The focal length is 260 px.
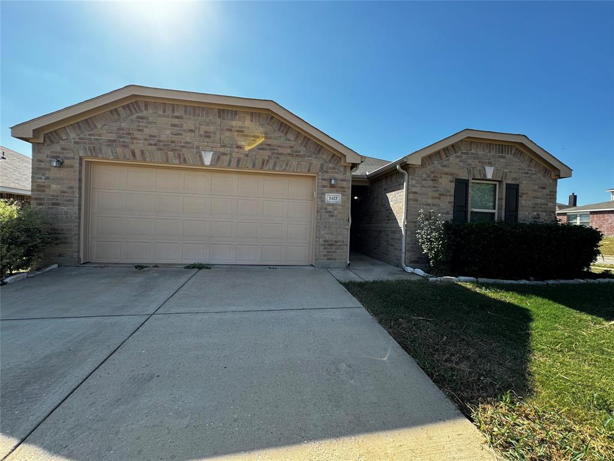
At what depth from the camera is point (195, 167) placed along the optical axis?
6.59m

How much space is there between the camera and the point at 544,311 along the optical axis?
415 cm

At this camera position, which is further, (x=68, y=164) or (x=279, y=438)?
(x=68, y=164)

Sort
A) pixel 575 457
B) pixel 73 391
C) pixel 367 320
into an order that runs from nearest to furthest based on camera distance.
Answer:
1. pixel 575 457
2. pixel 73 391
3. pixel 367 320

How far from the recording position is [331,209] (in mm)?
7023

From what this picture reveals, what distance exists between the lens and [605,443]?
168cm

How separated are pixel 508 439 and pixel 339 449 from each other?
111cm

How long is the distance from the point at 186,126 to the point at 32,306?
4675 millimetres

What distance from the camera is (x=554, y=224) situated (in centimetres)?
684

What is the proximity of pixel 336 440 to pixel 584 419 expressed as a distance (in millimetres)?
1824

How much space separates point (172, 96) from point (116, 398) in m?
6.49

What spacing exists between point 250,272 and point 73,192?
15.0 ft

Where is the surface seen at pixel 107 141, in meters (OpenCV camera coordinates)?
(-4.81, -2.13, 6.31)

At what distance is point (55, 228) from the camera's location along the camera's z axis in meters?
6.10

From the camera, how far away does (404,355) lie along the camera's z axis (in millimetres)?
2730

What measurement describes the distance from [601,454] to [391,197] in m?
6.81

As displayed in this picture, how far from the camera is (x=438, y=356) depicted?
2.71 m

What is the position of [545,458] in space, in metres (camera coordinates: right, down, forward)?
(1.44, 1.37, 1.58)

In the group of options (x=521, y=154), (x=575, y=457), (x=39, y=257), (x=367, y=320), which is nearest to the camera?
(x=575, y=457)

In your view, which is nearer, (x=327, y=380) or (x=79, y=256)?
(x=327, y=380)

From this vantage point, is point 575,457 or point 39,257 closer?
point 575,457

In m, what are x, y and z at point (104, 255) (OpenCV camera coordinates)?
(-5.04, 0.62, 6.54)

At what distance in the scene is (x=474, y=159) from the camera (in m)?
7.45
